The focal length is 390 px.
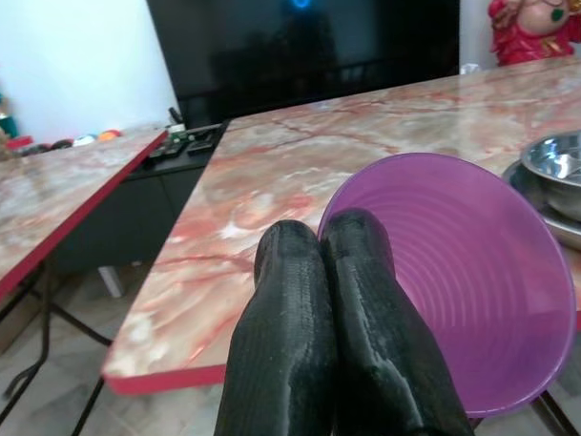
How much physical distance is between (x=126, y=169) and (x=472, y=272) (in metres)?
0.774

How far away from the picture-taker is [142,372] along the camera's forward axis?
275 millimetres

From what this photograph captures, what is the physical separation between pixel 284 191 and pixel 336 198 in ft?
1.318

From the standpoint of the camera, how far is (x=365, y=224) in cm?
9.6

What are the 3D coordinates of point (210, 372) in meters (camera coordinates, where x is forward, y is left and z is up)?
(0.269, 0.057, -0.109)

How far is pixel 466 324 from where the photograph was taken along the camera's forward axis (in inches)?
5.48

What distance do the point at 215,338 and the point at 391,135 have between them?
48.3cm

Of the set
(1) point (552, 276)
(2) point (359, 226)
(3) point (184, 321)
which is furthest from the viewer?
(3) point (184, 321)

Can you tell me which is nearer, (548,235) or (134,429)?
(548,235)

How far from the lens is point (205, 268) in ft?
1.267

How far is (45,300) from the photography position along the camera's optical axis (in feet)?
3.403

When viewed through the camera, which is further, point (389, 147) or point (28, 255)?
point (389, 147)

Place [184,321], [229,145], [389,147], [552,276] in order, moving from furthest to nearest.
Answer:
1. [229,145]
2. [389,147]
3. [184,321]
4. [552,276]

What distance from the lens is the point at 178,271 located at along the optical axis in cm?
39.0

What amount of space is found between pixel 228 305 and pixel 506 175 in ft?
0.953

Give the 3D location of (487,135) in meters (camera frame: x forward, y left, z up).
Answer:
(0.563, -0.292, 0.122)

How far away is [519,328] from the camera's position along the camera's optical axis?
12.3cm

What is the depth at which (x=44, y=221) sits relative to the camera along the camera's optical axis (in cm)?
57.1

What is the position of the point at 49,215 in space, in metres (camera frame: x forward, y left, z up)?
(0.593, 0.377, 0.004)

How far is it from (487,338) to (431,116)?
2.130 feet

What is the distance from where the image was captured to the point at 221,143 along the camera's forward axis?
83.2 centimetres

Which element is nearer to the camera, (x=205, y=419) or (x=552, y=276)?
(x=552, y=276)

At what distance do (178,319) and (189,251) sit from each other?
0.115 m
